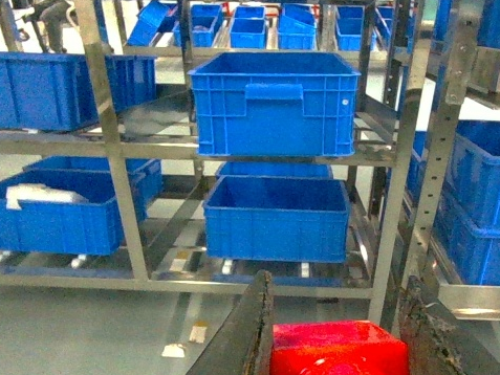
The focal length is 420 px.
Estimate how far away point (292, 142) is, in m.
0.828
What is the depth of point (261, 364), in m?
0.080
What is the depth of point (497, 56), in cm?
76.0
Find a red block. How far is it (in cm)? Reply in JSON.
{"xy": [339, 373], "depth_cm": 7.9}
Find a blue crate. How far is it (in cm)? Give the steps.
Pixel: (261, 218)
Edges: (205, 216), (347, 221)
Span in pixels = sqrt((347 - 205)^2 + (221 - 216)^2) = 142 px
Actual span: about 40.3 cm
Depth = focal length * actual span / span in pixels = 420 * 40.3 / 142 = 119.2 cm
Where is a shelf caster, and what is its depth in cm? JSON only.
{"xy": [78, 261], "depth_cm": 124.4}
